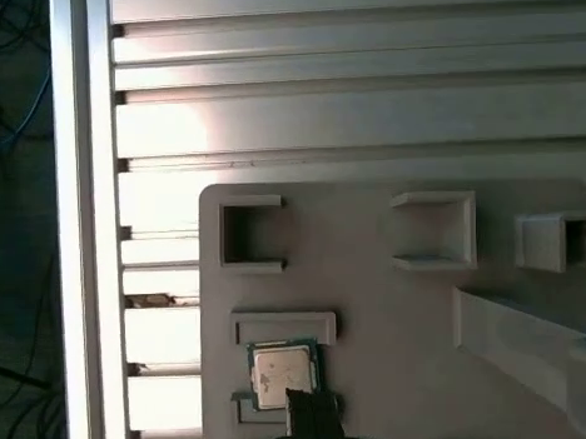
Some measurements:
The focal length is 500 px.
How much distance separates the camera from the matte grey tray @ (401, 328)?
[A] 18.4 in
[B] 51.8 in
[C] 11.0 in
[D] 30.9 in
[C] 11.0 in
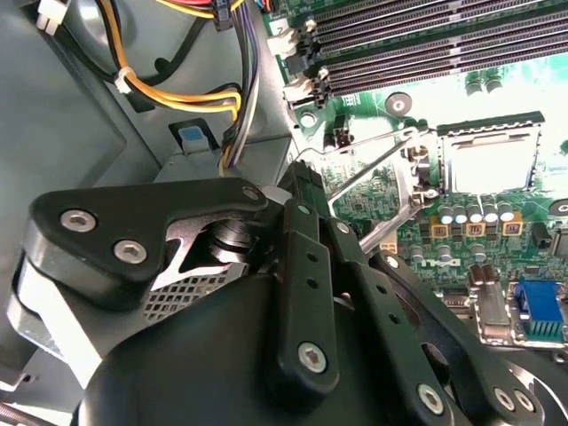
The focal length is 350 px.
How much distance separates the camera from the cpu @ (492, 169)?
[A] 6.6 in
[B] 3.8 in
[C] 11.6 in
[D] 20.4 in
[A] 6.6 in
